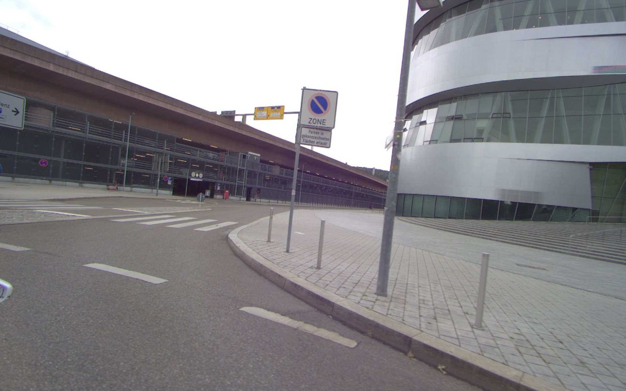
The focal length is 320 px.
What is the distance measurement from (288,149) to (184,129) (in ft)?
70.4

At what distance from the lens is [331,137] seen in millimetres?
7487

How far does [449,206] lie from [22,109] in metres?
47.7

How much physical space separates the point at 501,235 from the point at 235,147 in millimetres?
43479

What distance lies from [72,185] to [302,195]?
4178 centimetres

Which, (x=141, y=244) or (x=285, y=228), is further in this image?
(x=285, y=228)

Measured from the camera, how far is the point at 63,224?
9.34 meters

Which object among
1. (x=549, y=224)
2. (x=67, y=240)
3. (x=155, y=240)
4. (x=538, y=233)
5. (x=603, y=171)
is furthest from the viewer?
(x=603, y=171)

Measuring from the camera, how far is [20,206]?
41.1 feet

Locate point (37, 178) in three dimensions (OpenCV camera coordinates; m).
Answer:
(-24.69, -2.20, 28.65)

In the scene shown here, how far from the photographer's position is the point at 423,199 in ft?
168

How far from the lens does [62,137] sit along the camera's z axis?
99.4 ft

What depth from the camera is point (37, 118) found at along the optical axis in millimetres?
32655

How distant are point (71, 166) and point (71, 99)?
27.0 ft

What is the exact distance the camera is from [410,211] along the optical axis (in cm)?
5311

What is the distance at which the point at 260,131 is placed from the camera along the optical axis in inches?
2181

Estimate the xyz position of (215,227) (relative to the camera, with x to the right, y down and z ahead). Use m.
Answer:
(-3.78, 0.85, 12.30)

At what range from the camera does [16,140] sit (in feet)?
89.3

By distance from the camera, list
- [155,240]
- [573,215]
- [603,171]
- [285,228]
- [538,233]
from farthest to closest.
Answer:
[603,171]
[573,215]
[538,233]
[285,228]
[155,240]

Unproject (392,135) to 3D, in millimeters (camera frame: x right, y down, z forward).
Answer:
(1302, -1116, 5399)

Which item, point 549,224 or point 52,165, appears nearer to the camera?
point 52,165

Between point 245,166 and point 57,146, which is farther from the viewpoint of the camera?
point 245,166

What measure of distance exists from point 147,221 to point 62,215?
268cm
